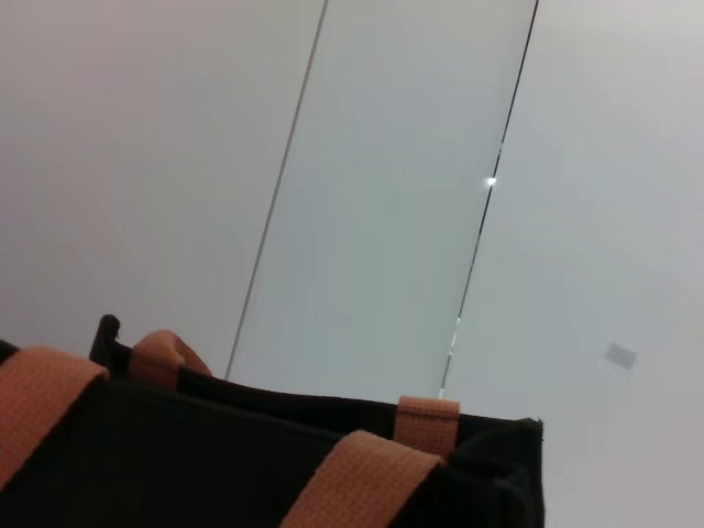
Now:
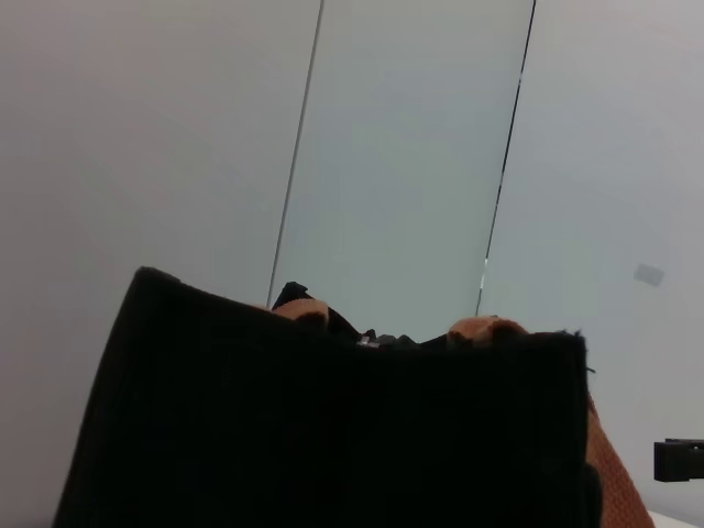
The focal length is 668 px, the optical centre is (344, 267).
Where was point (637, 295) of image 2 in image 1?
[607, 372]
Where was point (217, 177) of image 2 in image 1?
[187, 223]
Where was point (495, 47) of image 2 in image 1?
[482, 110]
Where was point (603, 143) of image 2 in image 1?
[582, 215]
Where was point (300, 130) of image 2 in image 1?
[281, 179]
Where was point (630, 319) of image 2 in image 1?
[599, 397]
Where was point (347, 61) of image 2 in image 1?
[334, 112]
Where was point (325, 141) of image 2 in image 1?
[305, 192]
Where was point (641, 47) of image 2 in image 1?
[626, 124]
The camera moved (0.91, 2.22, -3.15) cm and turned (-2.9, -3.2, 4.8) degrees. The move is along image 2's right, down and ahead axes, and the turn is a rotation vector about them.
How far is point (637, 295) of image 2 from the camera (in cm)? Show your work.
In image 1: (607, 372)
Lens distortion: small
With the camera's turn undone = (607, 372) rotated by (2.9, 3.2, -4.8) degrees = (656, 315)
Parallax in y = 315 - 295 = 20 px
Pixels from centre = 315 - 267 = 48 px
Depth = (focal length × move down - pixels from centre × move ahead) / parallax = (668 × 2.22 - 48 × (-3.15)) / 20 = (1482.96 - (-151.2)) / 20 = 1634.16 / 20 = 81.7 cm
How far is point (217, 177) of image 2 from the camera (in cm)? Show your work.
In image 1: (187, 223)
Lens distortion: small
With the camera's turn undone = (187, 223) rotated by (2.9, 3.2, -4.8) degrees = (221, 201)
Parallax in y = 201 - 177 = 24 px
Pixels from centre = 201 - 267 = -66 px
Depth = (focal length × move down - pixels from centre × move ahead) / parallax = (668 × 2.22 - (-66) × (-3.15)) / 24 = (1482.96 - 207.9) / 24 = 1275.06 / 24 = 53.1 cm
